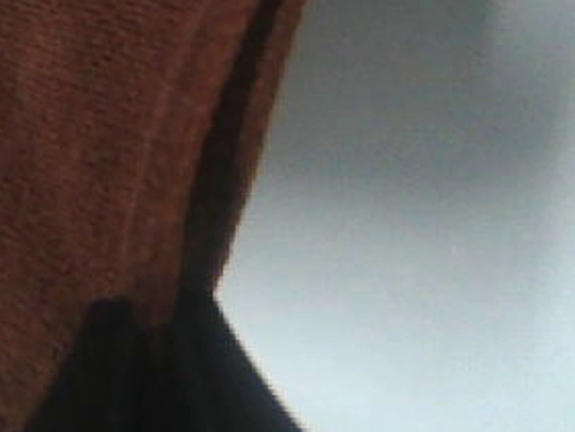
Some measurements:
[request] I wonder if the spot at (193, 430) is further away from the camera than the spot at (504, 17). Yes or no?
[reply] no
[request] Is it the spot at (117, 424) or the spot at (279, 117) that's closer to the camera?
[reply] spot at (117, 424)
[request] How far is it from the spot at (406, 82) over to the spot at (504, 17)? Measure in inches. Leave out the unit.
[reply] 0.7
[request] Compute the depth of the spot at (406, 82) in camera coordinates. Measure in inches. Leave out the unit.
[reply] 6.2
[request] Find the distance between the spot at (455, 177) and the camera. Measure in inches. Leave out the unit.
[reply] 6.3
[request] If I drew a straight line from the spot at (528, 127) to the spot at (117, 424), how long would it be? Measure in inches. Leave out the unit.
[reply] 3.4
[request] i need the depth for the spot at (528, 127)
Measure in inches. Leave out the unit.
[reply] 6.0
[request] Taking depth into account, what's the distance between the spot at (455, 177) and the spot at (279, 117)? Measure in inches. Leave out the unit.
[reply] 1.1
